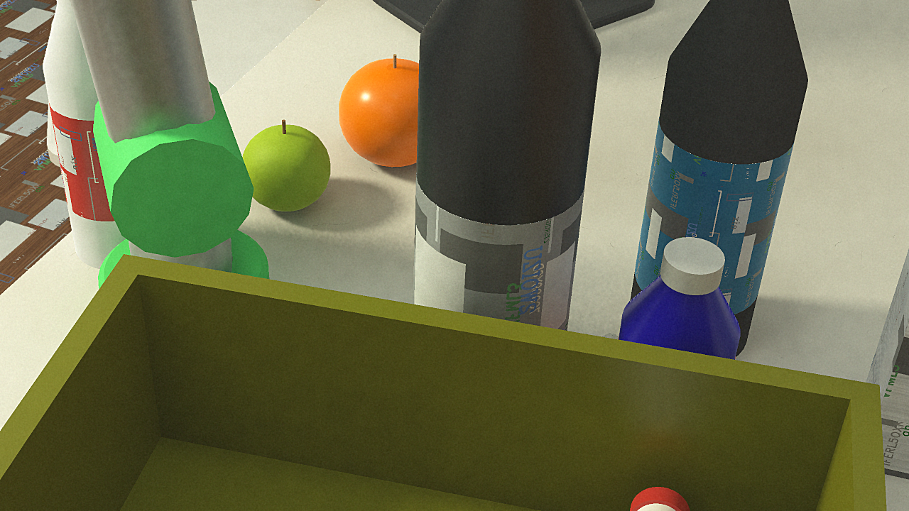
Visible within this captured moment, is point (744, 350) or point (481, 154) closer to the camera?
point (481, 154)

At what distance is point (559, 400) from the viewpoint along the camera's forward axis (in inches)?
25.34

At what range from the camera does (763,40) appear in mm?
671

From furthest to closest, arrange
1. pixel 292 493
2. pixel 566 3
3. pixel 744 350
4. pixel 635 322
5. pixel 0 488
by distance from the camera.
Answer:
pixel 744 350
pixel 292 493
pixel 635 322
pixel 566 3
pixel 0 488

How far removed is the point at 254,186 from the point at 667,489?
0.373 meters

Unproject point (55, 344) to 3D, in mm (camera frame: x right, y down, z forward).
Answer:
(-243, 54, 788)

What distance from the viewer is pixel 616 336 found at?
0.795m

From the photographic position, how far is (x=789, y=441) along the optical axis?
0.626 meters

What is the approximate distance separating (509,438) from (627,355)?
0.085m

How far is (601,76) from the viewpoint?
107.0 cm

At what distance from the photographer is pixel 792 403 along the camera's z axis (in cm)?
61.2

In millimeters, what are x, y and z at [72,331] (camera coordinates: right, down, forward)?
(-182, 36, 619)

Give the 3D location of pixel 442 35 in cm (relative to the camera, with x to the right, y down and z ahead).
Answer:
(-0.6, -10.3, 60.6)

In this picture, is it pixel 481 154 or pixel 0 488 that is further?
pixel 481 154

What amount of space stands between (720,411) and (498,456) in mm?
121

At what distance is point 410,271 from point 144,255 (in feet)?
0.593

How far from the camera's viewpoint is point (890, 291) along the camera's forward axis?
0.860 meters

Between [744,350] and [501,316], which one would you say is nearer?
[501,316]

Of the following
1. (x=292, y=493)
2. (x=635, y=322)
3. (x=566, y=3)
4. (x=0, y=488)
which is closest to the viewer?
(x=0, y=488)

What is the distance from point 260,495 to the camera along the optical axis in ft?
2.282

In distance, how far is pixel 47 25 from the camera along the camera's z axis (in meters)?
2.897

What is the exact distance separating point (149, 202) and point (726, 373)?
1.059 feet

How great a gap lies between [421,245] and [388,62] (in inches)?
11.02
